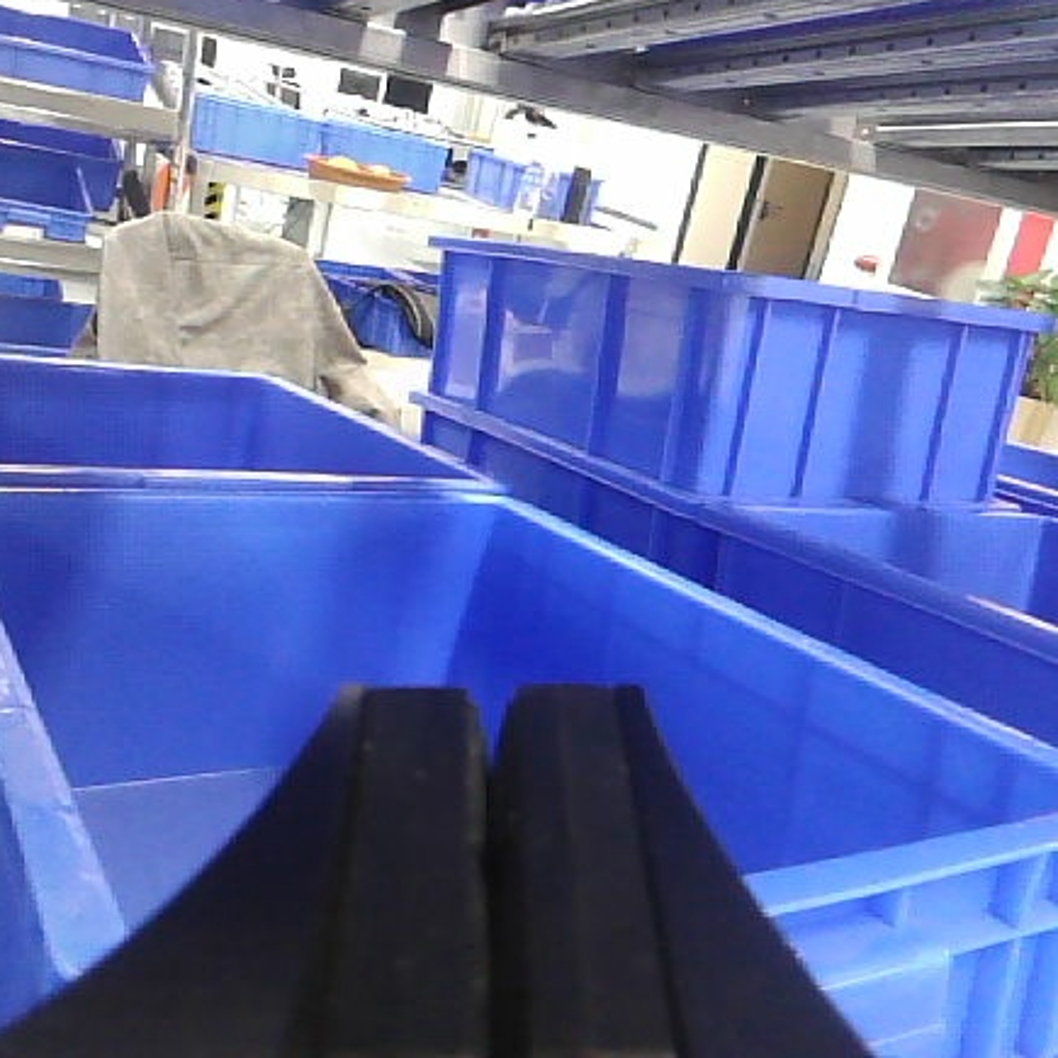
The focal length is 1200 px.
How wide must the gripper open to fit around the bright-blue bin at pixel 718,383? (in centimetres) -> About 15.5 cm, judging by the image.
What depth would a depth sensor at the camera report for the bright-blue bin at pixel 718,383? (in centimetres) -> Looks like 83.4 cm.
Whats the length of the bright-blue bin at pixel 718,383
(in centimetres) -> Roughly 49.8 cm at its longest.
